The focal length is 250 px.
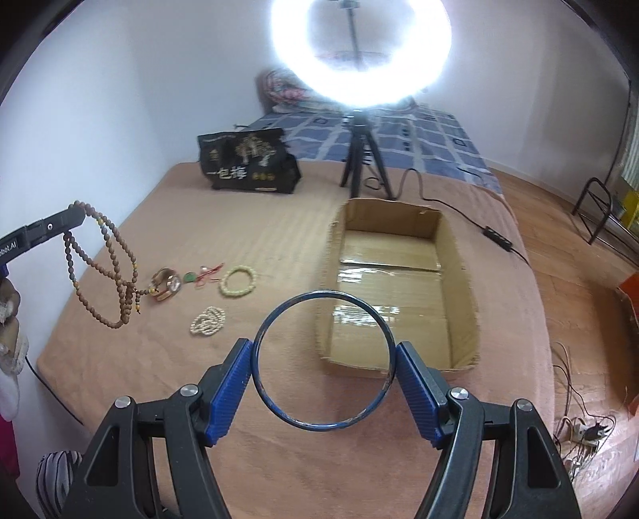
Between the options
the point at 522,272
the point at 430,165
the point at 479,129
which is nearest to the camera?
the point at 522,272

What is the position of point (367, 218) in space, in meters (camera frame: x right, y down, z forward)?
(0.076, -0.097, 0.391)

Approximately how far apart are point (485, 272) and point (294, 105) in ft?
3.62

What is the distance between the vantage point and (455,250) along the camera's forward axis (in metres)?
0.30

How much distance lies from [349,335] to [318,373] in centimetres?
5.9

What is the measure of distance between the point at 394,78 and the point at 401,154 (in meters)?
0.44

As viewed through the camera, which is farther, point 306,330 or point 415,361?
point 306,330

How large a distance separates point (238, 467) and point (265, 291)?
241mm

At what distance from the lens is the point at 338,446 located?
0.711 feet

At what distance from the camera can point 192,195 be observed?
53.9 cm

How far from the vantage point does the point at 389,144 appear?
2.317 ft

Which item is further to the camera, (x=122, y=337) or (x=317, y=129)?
(x=317, y=129)

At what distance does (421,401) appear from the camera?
0.240ft

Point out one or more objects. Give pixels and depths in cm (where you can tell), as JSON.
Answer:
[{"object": "wooden bead necklace", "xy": [105, 264]}, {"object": "cardboard box", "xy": [459, 280], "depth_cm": 28.2}, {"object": "blue bangle", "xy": [324, 361]}]

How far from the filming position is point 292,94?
91.3cm

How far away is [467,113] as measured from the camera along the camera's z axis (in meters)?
1.10

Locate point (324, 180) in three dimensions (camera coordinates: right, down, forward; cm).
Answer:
(0.7, -22.3, 53.3)

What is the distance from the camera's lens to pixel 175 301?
0.34 meters
